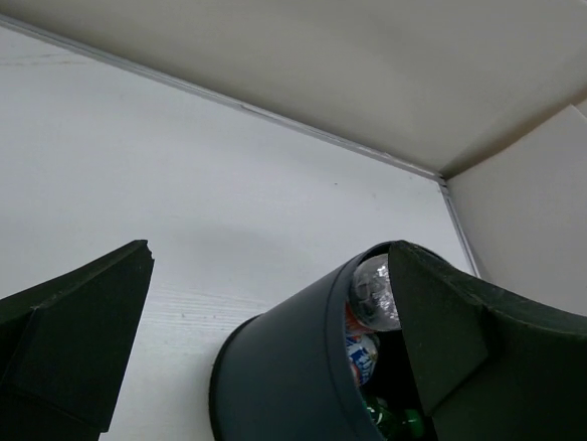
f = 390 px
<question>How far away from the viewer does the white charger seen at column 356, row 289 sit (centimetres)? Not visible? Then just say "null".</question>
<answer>null</answer>
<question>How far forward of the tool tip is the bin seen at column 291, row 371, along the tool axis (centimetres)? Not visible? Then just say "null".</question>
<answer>2.6cm.</answer>
